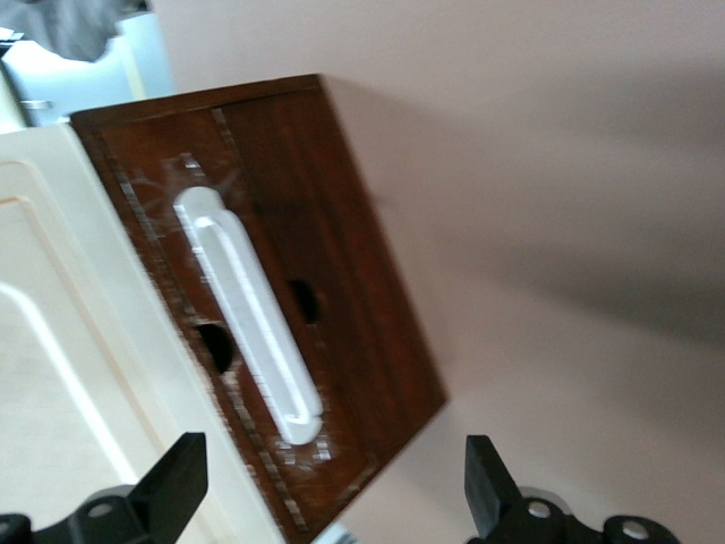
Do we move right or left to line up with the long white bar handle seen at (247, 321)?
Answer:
The answer is left.
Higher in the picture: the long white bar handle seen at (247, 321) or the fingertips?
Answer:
The long white bar handle seen at (247, 321) is higher in the picture.
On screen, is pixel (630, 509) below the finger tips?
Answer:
Yes.
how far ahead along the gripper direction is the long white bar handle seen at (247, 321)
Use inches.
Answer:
Something like 6.0 inches.
